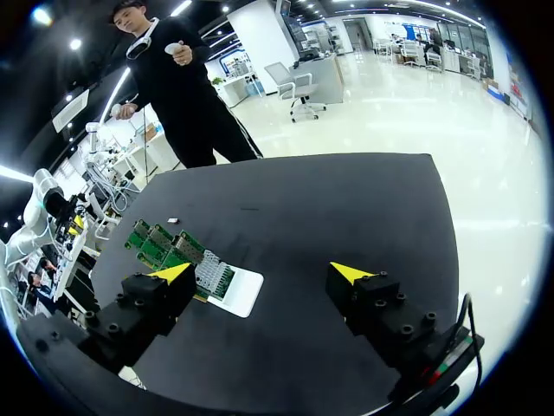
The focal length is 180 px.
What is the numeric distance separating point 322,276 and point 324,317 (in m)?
0.06

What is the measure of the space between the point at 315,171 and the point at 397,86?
361.8 centimetres

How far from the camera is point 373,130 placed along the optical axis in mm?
1663

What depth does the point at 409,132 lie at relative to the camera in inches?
56.22

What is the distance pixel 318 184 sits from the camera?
0.37 metres

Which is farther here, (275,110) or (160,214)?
(275,110)

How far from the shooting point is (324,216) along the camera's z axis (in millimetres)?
315

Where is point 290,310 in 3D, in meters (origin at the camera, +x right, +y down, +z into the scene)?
(0.034, 0.156, 0.229)

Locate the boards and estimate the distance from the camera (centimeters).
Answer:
(177, 249), 18.5 centimeters

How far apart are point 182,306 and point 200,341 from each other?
0.23m

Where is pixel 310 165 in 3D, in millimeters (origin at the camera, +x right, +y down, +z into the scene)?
(104, -89, 422)

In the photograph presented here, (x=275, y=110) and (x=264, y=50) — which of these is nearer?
(x=275, y=110)

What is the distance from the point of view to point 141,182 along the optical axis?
3.52m

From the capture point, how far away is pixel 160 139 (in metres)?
2.79

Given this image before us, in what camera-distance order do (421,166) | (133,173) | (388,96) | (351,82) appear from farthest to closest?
(133,173), (351,82), (388,96), (421,166)

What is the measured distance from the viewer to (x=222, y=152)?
1042 mm

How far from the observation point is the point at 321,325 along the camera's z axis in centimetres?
19.7

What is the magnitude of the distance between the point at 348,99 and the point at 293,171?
2.80 meters
